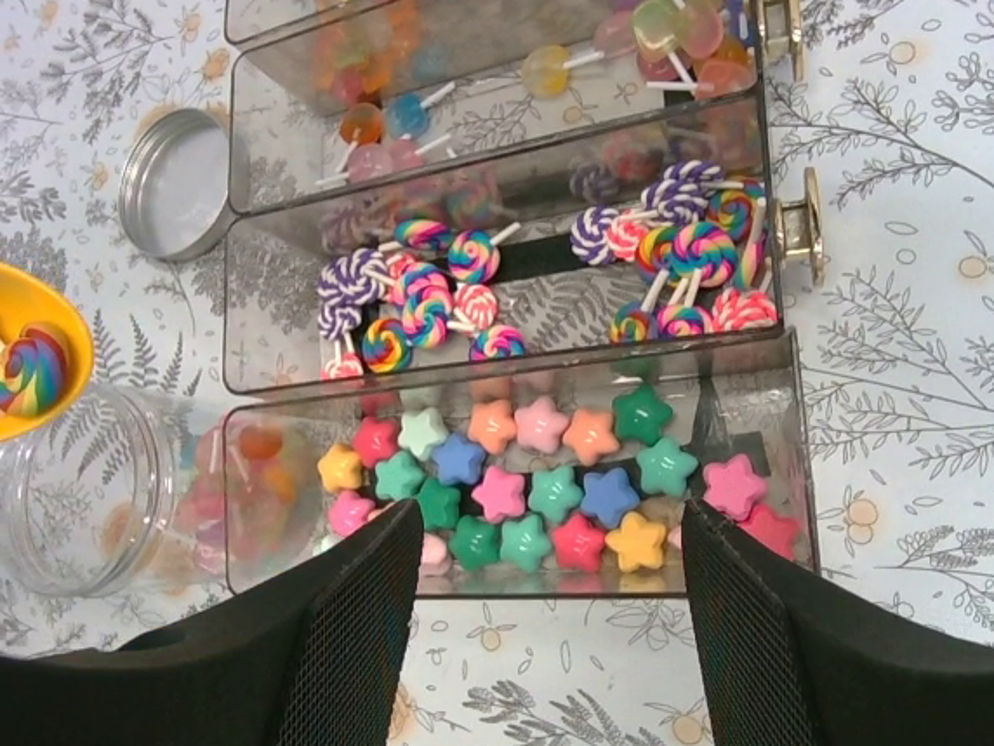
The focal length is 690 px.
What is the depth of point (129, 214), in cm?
39.7
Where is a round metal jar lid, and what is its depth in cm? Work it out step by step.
Location: (176, 213)
Endpoints: (153, 257), (207, 113)
Size in the image = √((207 - 153)² + (257 - 113)²) = 154 px
Actual size ≈ 8.8 cm
Distance from the camera = focal length · actual size / size in the image = 690 · 8.8 / 154 = 39.4 cm
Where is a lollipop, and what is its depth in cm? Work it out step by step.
Location: (37, 360)
Endpoints: (35, 324), (35, 416)
Size in the image = 416 - 324 = 92 px
Actual size ≈ 2.6 cm
Distance from the camera = focal length · actual size / size in the image = 690 · 2.6 / 92 = 19.5 cm
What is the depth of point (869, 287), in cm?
25.7
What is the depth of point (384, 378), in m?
0.262
